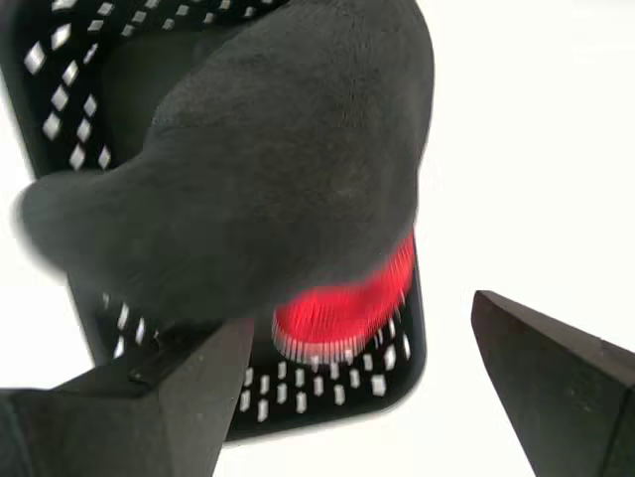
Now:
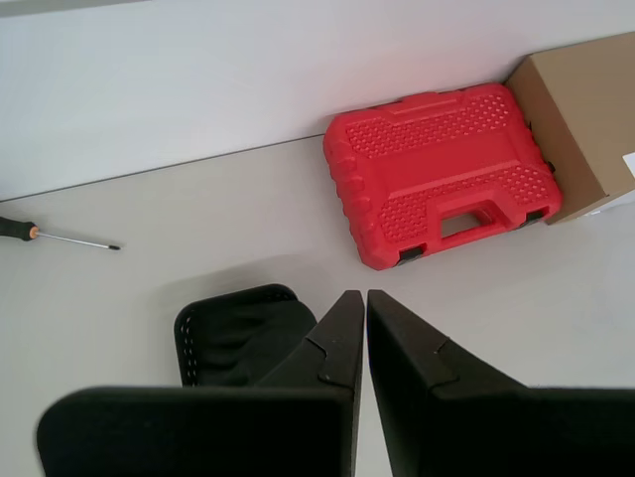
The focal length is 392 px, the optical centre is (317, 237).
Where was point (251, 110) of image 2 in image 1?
out of view
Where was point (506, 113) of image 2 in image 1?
out of view
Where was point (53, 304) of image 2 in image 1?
out of view
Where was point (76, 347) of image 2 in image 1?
out of view
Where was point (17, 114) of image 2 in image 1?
out of view
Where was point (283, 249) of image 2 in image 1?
out of view
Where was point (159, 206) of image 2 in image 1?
out of view
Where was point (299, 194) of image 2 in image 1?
out of view
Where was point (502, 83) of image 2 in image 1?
out of view
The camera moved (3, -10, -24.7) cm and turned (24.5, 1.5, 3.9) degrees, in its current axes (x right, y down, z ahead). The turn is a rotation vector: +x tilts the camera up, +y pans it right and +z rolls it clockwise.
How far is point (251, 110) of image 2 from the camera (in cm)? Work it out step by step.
Match in image 1: out of view, so can't triangulate
Depth ≈ 43.0 cm
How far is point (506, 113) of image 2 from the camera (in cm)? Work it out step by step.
Match in image 1: out of view, so can't triangulate
Depth ≈ 48.4 cm
